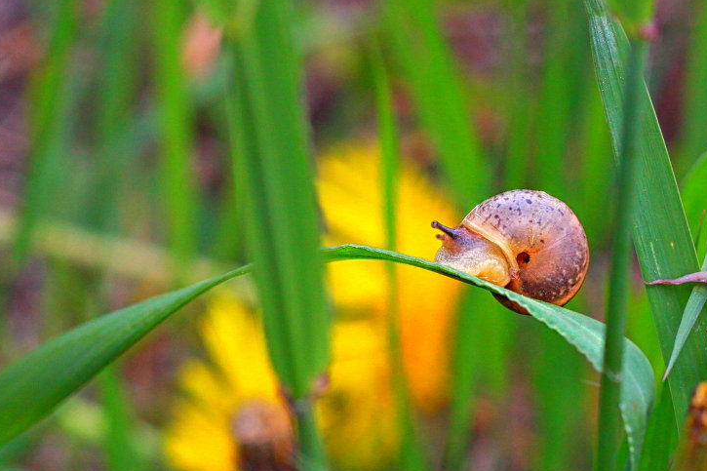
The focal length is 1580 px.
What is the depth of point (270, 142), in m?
0.108
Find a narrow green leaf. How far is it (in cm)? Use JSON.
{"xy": [561, 325], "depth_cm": 11.9}
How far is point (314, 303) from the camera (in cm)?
11.2
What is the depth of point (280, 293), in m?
0.110
